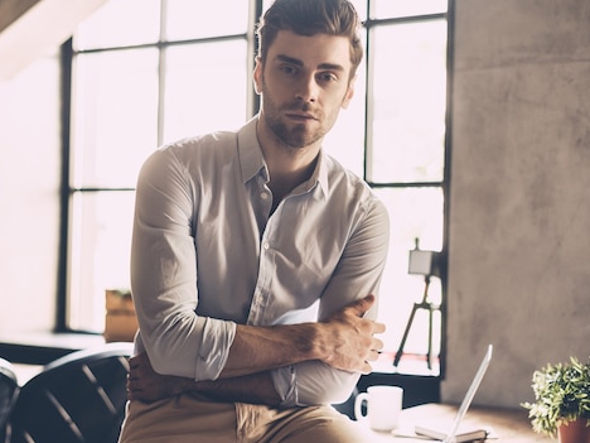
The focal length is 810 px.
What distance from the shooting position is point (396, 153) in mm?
4060

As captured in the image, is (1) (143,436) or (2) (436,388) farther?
(2) (436,388)

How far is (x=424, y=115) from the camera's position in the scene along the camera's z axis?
407cm

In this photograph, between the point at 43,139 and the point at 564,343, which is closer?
the point at 564,343

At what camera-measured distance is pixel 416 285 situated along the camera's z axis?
3765mm

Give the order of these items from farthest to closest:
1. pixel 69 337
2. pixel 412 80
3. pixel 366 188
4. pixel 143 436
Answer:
1. pixel 69 337
2. pixel 412 80
3. pixel 366 188
4. pixel 143 436

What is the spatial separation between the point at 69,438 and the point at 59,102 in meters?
3.15

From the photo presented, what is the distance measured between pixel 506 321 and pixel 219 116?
7.00ft

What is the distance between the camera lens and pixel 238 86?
4.59 meters

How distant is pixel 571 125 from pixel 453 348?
1050mm

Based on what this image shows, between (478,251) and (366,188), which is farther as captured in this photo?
(478,251)

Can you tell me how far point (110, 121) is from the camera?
16.9 ft

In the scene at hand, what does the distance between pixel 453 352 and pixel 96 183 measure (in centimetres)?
266

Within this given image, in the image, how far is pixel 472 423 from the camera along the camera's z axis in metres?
2.89

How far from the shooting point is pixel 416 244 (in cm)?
373

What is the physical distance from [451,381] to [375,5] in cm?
193

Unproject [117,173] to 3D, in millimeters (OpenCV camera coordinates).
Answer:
(-1095, -296, 5032)

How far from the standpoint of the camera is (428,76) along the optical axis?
4073 mm

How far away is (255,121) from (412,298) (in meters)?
1.97

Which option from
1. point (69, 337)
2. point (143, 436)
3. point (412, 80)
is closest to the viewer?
point (143, 436)

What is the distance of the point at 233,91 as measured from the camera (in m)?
4.63

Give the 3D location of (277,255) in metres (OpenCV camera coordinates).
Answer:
(-0.04, 0.08, 1.91)

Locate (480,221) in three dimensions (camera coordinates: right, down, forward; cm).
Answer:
(79, 0, 341)
